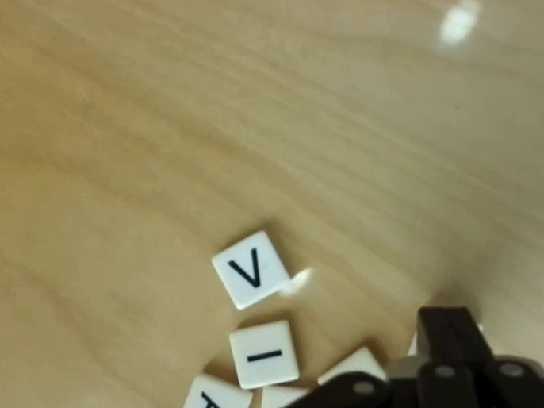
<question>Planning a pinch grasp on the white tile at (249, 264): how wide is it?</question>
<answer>1.9 cm</answer>
